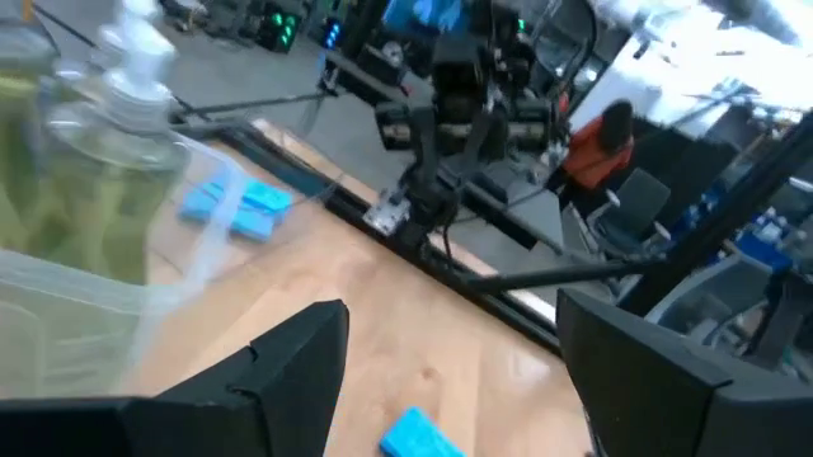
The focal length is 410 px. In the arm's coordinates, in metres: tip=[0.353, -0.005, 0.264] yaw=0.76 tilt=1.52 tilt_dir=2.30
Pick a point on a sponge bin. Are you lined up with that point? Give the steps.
Sponge bin: pixel (80, 319)
Going straight down, the gripper lands: below the picture
Offset right in the picture: about -0.123 m
Offset up in the picture: about 0.087 m
Picture right, in the arm's axes = (cos(yaw), sin(yaw)) = (cos(0.76), sin(0.76)) = (0.725, 0.689)
Picture up, in the arm's axes = (-sin(yaw), cos(yaw)) = (-0.689, 0.725)
Move = offset right * picture right + offset up * picture up = -0.123 * (0.725, 0.689) + 0.087 * (-0.689, 0.725) = (-0.149, -0.022) m
Goal = tip + move = (0.353, -0.005) + (-0.149, -0.022) = (0.204, -0.027) m
Length of the move = sqrt((-0.149)^2 + (-0.022)^2) = 0.151 m
Lined up (within 0.02 m)? 0.151 >= 0.02, so no
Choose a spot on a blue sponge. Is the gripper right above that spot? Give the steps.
Blue sponge: pixel (413, 438)
Going straight down, the gripper lands: below the picture
Offset right in the picture: about 0.137 m
Offset up in the picture: about 0.185 m
Picture right, in the arm's axes = (cos(yaw), sin(yaw)) = (cos(0.76), sin(0.76)) = (0.725, 0.689)
Picture up, in the arm's axes = (-sin(yaw), cos(yaw)) = (-0.689, 0.725)
Move = offset right * picture right + offset up * picture up = 0.137 * (0.725, 0.689) + 0.185 * (-0.689, 0.725) = (-0.028, 0.229) m
Goal = tip + move = (0.353, -0.005) + (-0.028, 0.229) = (0.325, 0.224) m
Length of the move = sqrt((-0.028)^2 + 0.229^2) = 0.231 m
Lined up (within 0.02 m)? 0.231 >= 0.02, so no
